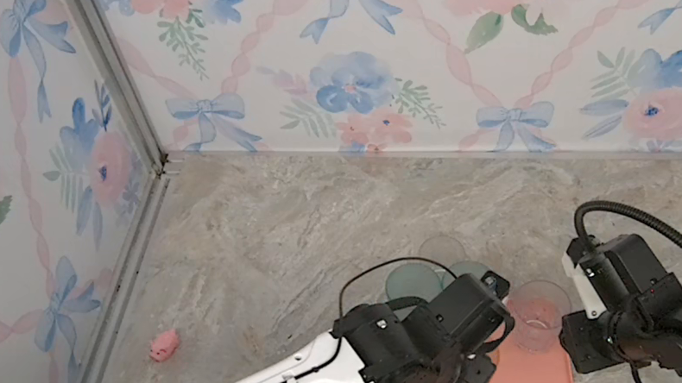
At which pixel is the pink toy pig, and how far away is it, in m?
(161, 348), 0.956 m
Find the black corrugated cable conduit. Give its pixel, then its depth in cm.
(659, 230), 56.4 cm
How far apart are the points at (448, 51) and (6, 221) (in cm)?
70.9
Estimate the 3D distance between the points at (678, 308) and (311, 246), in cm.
68.7
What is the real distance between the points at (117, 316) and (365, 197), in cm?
45.9
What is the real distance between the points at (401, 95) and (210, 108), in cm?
36.2
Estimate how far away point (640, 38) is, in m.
1.093
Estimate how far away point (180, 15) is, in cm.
106.0
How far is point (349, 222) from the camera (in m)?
1.148
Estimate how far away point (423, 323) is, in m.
0.597
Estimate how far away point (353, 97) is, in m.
1.194
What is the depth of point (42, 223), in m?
0.913
